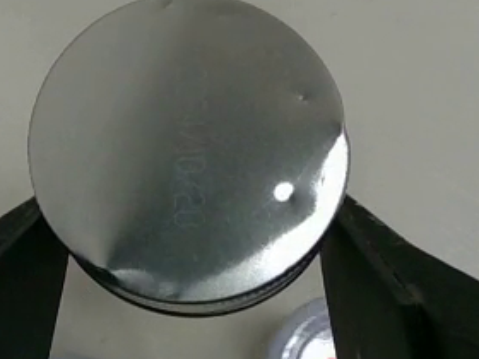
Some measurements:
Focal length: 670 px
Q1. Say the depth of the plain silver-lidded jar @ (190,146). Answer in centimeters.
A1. approx. 12 cm

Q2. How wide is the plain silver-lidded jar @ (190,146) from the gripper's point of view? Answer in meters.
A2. approx. 0.06 m

